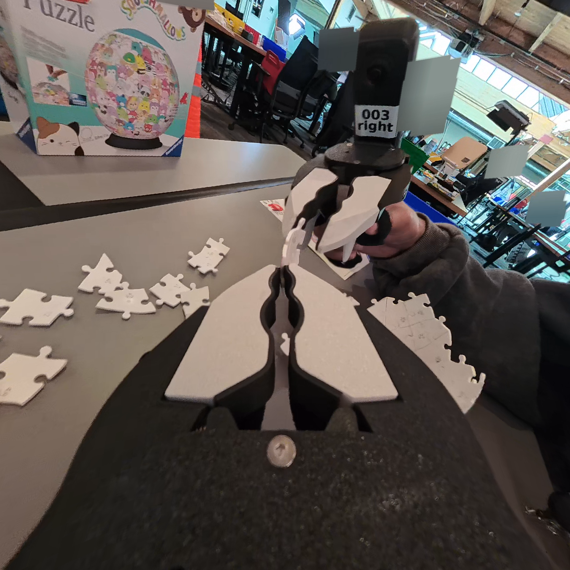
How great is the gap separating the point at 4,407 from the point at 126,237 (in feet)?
0.533

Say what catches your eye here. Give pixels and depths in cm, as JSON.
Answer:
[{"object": "grey table", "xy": [123, 354], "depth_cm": 17.4}, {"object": "puzzle box", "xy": [101, 77], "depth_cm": 26.3}]

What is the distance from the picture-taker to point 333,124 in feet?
6.581

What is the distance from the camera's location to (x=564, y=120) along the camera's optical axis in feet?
15.766

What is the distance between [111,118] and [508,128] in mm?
2981

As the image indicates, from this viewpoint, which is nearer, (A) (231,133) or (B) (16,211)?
(B) (16,211)

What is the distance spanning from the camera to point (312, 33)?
4585mm

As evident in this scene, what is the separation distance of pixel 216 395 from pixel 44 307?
186mm

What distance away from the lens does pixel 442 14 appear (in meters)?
4.977

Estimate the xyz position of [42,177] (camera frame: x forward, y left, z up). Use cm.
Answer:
(24.9, 25.3, 11.3)

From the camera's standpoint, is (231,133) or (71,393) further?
(231,133)

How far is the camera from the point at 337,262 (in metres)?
0.366

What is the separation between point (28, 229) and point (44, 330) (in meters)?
0.105

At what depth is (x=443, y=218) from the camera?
0.596 metres

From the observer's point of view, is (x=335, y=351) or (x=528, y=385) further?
(x=528, y=385)

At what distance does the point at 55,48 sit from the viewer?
8.81 inches

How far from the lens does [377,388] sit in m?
0.065

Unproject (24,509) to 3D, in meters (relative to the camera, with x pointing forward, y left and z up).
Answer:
(0.113, 0.123, -0.106)
